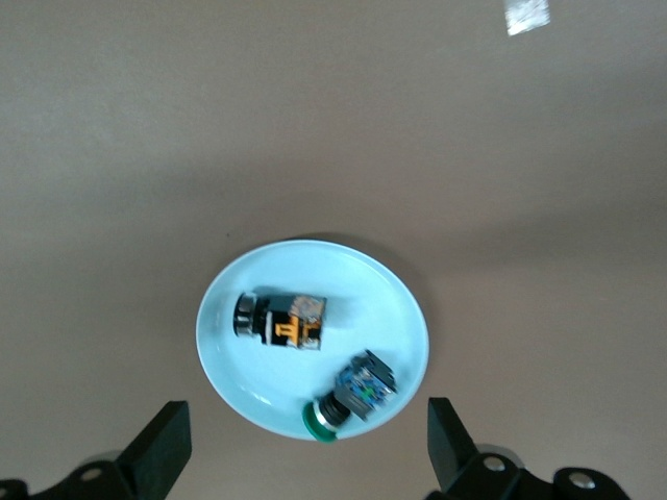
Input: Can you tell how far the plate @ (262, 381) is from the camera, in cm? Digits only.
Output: 35.0
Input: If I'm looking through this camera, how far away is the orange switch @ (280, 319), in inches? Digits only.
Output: 11.6
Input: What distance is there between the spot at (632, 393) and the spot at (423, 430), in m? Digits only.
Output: 0.178
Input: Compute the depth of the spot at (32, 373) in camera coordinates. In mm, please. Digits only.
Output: 370
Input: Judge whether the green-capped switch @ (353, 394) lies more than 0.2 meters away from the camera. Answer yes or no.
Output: Yes.
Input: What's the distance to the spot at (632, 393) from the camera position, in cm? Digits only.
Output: 33.8
